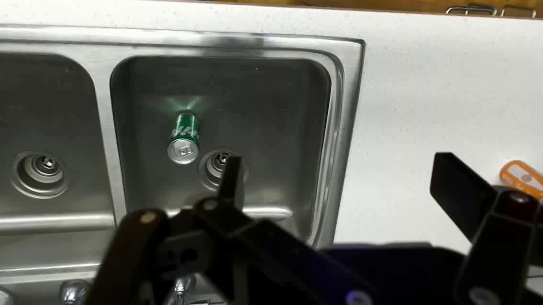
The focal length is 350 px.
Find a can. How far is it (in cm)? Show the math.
Pixel: (183, 143)
Opposite edges: (169, 138), (198, 138)
Apparent span = 198 - 169 = 29 px
Actual span ≈ 5.4 cm
Depth = focal length · actual span / apparent span = 350 · 5.4 / 29 = 65.2 cm
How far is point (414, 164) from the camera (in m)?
0.691
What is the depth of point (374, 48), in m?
0.584
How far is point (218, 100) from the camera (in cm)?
71.6
